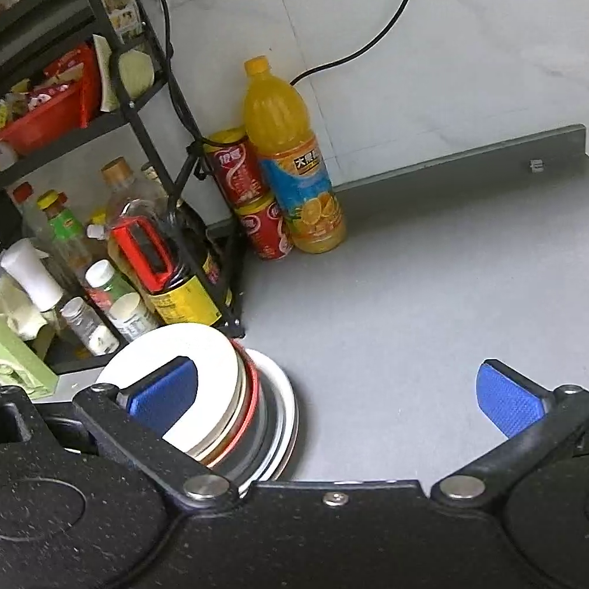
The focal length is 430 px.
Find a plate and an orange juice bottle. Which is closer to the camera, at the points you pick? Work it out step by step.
Plate: at (214, 357), depth ≈ 35.0 cm
Orange juice bottle: at (276, 123), depth ≈ 50.3 cm
Depths: 35.0 < 50.3
Closer to the camera: plate
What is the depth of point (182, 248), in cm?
44.6
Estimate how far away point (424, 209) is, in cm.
63.3
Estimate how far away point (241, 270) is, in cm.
64.8
